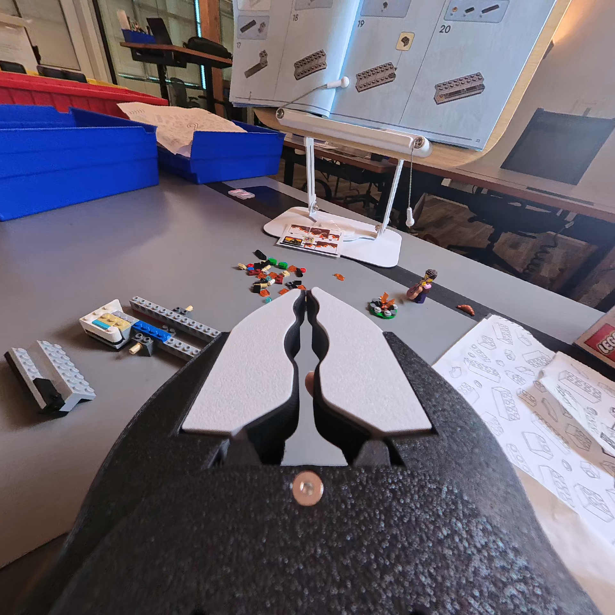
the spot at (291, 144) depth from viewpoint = 1849 mm
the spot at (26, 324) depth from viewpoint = 216 mm
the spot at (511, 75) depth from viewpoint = 253 mm
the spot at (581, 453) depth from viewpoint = 192 mm
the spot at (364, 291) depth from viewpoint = 330 mm
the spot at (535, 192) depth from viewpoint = 1161 mm
